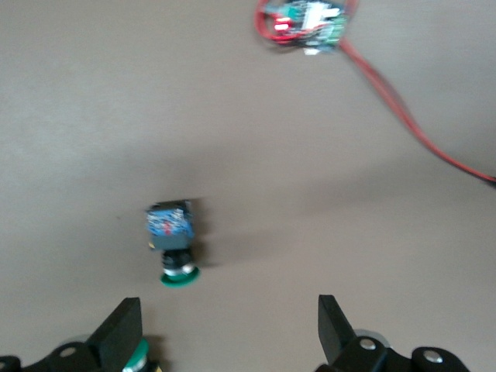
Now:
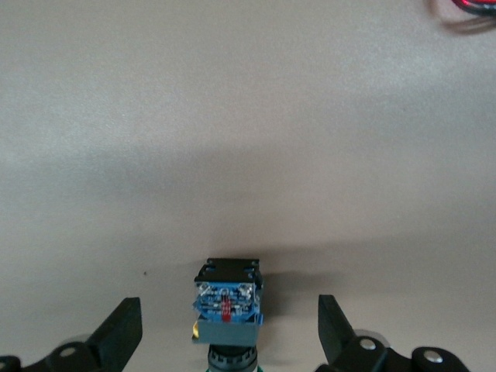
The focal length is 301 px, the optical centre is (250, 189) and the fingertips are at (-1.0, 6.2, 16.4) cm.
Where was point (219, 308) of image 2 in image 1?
[162, 227]
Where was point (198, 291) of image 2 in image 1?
[148, 217]
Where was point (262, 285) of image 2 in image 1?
[190, 214]
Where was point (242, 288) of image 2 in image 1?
[174, 213]
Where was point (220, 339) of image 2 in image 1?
[166, 245]
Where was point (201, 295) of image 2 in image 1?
[150, 220]
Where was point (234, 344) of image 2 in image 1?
[175, 248]
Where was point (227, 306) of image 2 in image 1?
[167, 225]
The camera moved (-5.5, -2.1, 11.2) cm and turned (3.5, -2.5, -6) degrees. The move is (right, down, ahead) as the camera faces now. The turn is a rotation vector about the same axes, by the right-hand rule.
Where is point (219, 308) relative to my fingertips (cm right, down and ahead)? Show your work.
In image 1: (162, 227)
Lens distortion: small
Corrected for the turn = (162, 227) rotated by (-3.5, 2.5, 6) degrees = (171, 237)
Parallax in y = 237 − 308 = -71 px
Pixels from centre = 237 − 189 = 48 px
Depth = (focal length × move down − pixels from centre × move ahead) ÷ parallax = (301 × (-2.1) − 48 × 11.2) ÷ (-71) = (-632.1 − 537.6) ÷ (-71) = -1169.7 ÷ (-71) = 16.5 cm
Right of the camera = (x − centre x) × depth ÷ focal length = (219 − 250) × 16.5 ÷ 301 = -1.7 cm
Down from the camera = (y − centre y) × depth ÷ focal length = (308 − 189) × 16.5 ÷ 301 = 6.5 cm
Offset = (right, down, depth) − fingertips = (-1.7, 6.5, 16.5) − (-1.0, 6.2, 16.4) = (-0.7, 0.3, 0.1) cm
Between the fingers? yes
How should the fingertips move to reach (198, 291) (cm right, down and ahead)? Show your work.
In image 1: (148, 217)
Lens distortion: small
Corrected for the turn = (148, 217) rotated by (-3.5, 2.5, 6) degrees = (159, 225)
Parallax in y = 225 − 291 = -66 px
Pixels from centre = 225 − 189 = 36 px
Depth = (focal length × move down − pixels from centre × move ahead) ÷ parallax = (301 × (-2.1) − 36 × 11.2) ÷ (-66) = (-632.1 − 403.2) ÷ (-66) = -1035.3 ÷ (-66) = 15.7 cm
Right of the camera = (x − centre x) × depth ÷ focal length = (198 − 250) × 15.7 ÷ 301 = -2.7 cm
Down from the camera = (y − centre y) × depth ÷ focal length = (291 − 189) × 15.7 ÷ 301 = 5.3 cm
Offset = (right, down, depth) − fingertips = (-2.7, 5.3, 15.7) − (-1.0, 6.2, 16.4) = (-1.7, -0.9, -0.7) cm
Between the fingers? yes
